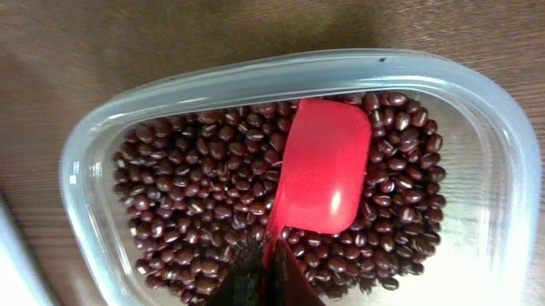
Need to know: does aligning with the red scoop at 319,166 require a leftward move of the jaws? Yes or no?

No

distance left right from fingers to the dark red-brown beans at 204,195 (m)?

0.029 metres left

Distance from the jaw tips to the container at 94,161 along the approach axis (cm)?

2.1 centimetres

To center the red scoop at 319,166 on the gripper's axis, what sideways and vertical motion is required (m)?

0.018 metres right; 0.026 metres up

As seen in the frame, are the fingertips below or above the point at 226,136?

Below

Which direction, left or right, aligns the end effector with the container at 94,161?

Left

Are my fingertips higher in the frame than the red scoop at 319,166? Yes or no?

No

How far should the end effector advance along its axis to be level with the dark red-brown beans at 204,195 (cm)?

3.1 centimetres

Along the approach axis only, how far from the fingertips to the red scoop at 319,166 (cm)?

1.5 centimetres

